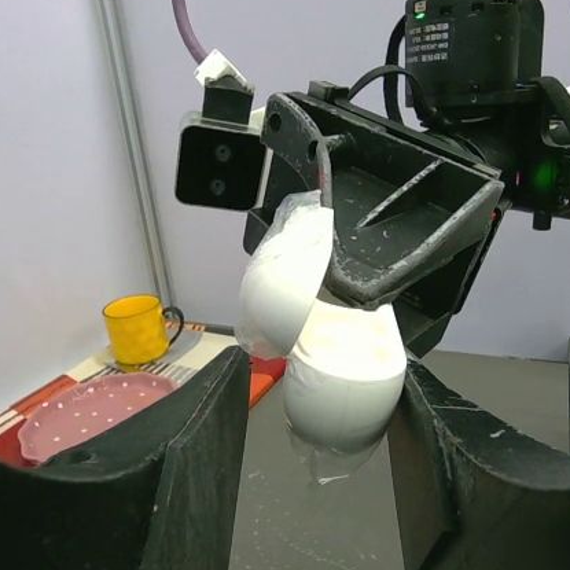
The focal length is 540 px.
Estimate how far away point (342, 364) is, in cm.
11.0
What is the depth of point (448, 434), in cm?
8.6
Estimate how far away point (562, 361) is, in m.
0.801
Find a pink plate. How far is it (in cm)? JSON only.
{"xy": [91, 407], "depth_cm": 71.0}
